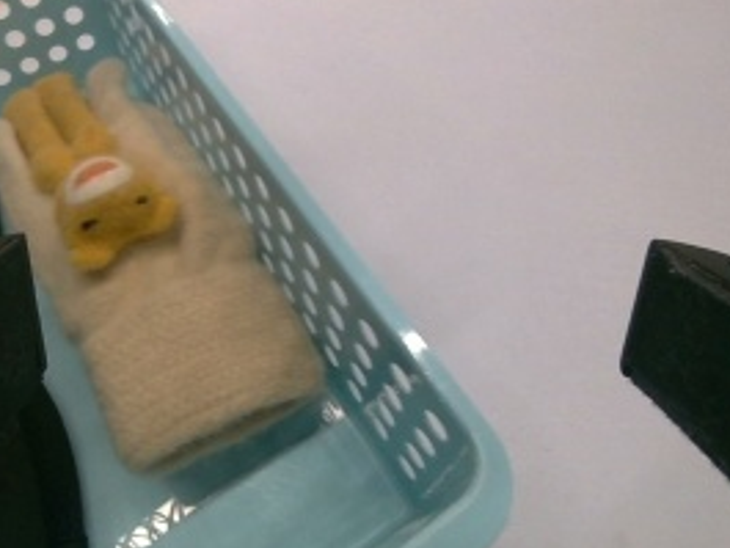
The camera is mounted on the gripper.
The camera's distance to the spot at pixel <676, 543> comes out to 21.0 cm.
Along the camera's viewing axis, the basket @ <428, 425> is 16.1 cm out.
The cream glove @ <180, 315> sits 18.9 cm from the camera.
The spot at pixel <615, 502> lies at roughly 21.5 cm from the camera.
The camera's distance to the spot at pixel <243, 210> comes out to 22.0 cm.
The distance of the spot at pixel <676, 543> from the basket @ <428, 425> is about 11.0 cm.
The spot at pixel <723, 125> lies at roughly 30.5 cm from the camera.
